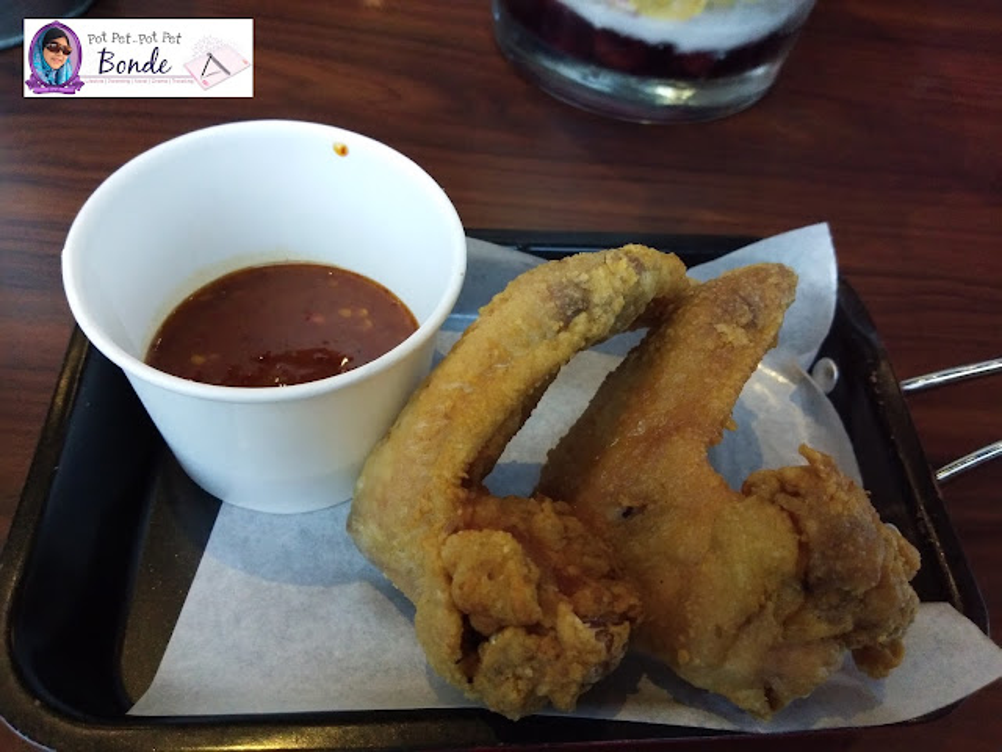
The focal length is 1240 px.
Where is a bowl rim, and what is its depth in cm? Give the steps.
Location: (262, 392)
Opposite edges: (64, 285), (465, 260)
Span in pixels = √((465 − 64)² + (285 − 260)²) = 402 px
True span ≈ 8.8 cm
Depth = focal length × true span / span in pixels = 1240 × 8.8 / 402 = 27.1 cm
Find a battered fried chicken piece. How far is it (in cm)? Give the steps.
Location: (484, 547)
Opposite edges: (475, 697), (540, 265)
Span in pixels = √((540 − 475)² + (697 − 265)²) = 437 px
True span ≈ 9.4 cm
Depth = focal length × true span / span in pixels = 1240 × 9.4 / 437 = 26.7 cm
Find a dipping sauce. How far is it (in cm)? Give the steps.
Location: (281, 326)
Opposite edges: (152, 342), (409, 310)
Span in pixels = √((409 − 152)² + (342 − 310)²) = 259 px
True span ≈ 6.4 cm
Depth = focal length × true span / span in pixels = 1240 × 6.4 / 259 = 30.6 cm
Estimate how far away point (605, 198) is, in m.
0.426
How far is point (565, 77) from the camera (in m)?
0.447
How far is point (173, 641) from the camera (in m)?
0.278
